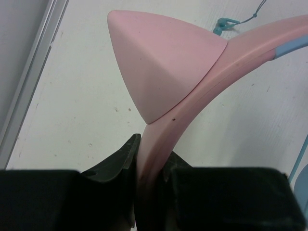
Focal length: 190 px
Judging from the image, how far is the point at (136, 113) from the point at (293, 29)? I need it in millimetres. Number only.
307
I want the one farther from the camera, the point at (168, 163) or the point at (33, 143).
point at (33, 143)
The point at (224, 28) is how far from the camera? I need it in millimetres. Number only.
334
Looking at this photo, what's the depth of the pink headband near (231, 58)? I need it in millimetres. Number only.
75
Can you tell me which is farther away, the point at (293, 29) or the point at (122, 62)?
point at (122, 62)
